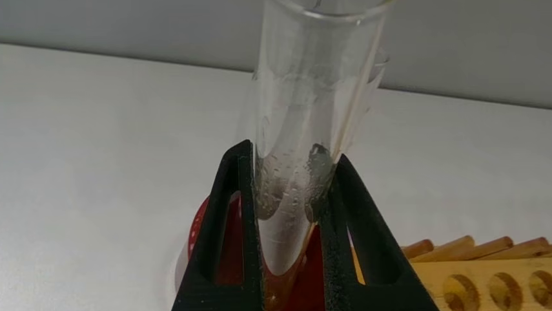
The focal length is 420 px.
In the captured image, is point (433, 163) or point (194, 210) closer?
point (194, 210)

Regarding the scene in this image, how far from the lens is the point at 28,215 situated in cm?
25.5

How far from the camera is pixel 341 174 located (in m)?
0.12

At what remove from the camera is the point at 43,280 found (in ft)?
0.79

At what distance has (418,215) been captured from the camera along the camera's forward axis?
35.4 cm

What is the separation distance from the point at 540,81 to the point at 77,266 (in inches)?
17.81

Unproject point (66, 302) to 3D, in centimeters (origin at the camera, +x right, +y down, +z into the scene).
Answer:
(-12.6, 8.8, 23.9)

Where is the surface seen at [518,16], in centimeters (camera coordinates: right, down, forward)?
(19.0, -10.9, 34.4)

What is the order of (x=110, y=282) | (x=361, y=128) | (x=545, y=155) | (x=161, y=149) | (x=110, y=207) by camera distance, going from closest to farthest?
(x=110, y=282) < (x=110, y=207) < (x=161, y=149) < (x=361, y=128) < (x=545, y=155)

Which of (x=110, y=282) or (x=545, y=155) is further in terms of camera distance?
(x=545, y=155)

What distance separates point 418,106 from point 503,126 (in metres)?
0.10

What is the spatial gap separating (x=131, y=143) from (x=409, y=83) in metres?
0.27

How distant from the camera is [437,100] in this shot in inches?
16.97

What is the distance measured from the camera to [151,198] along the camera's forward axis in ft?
0.94

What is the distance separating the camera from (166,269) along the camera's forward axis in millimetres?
269

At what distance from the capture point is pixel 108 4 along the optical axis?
0.29 meters

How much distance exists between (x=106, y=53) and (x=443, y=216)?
0.31 metres

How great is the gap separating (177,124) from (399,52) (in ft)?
0.66

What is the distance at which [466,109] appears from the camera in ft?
1.44

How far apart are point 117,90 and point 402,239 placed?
0.25m

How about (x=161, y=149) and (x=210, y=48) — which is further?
(x=210, y=48)

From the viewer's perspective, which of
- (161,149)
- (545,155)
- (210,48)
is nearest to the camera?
(161,149)

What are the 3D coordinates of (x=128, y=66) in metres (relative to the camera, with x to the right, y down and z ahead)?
(-0.120, -0.072, 0.332)
